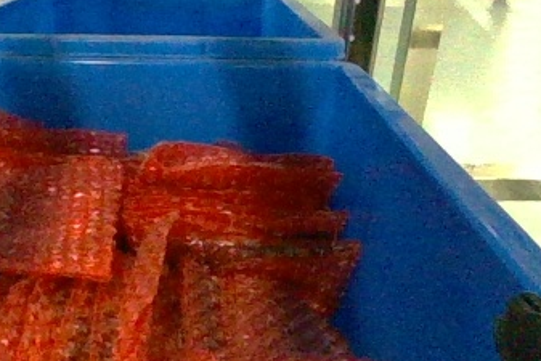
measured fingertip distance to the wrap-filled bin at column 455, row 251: 19.9 centimeters
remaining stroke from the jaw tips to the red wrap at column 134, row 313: 16.3 centimeters
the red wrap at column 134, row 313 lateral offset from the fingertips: 3.2 centimeters to the left
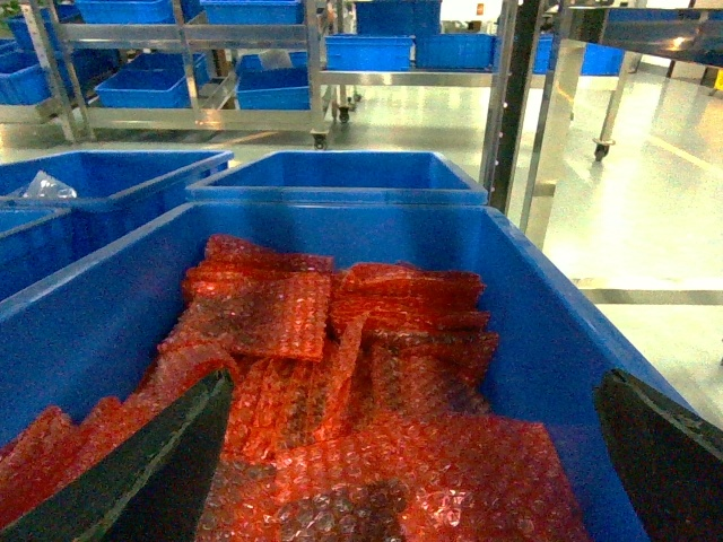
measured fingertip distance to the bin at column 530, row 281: 25.9 centimeters
